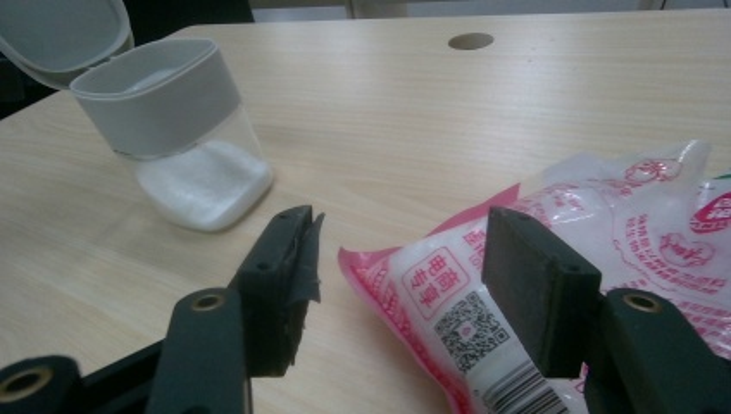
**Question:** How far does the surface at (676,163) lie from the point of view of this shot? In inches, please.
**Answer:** 6.1 inches

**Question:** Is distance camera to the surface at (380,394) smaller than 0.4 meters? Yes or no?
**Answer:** yes

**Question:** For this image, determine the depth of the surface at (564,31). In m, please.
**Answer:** 0.396 meters

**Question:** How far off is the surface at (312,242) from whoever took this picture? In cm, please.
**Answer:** 9.3 centimeters

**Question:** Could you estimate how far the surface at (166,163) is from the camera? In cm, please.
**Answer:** 22.0 centimeters

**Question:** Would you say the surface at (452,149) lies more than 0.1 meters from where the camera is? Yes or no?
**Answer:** yes

